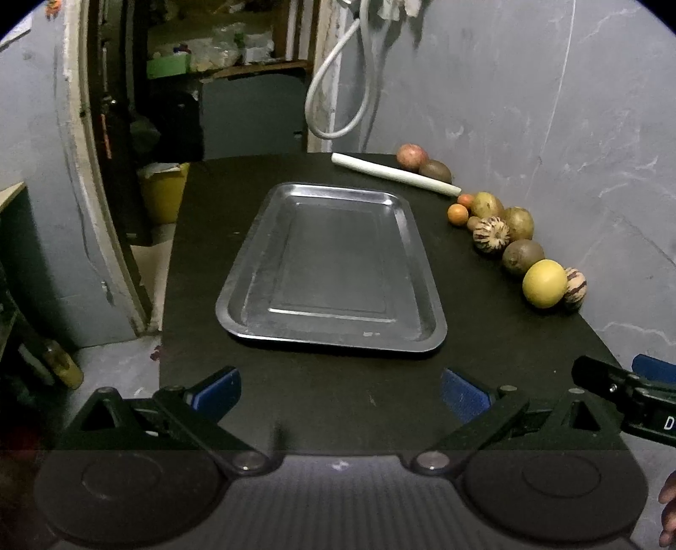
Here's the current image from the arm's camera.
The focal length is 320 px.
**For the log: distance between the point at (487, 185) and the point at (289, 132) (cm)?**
95.5 cm

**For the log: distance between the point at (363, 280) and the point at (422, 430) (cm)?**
16.9 cm

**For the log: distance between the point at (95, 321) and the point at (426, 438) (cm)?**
126.5 cm

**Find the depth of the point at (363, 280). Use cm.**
33.3 cm

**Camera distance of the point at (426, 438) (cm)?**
20.9 cm

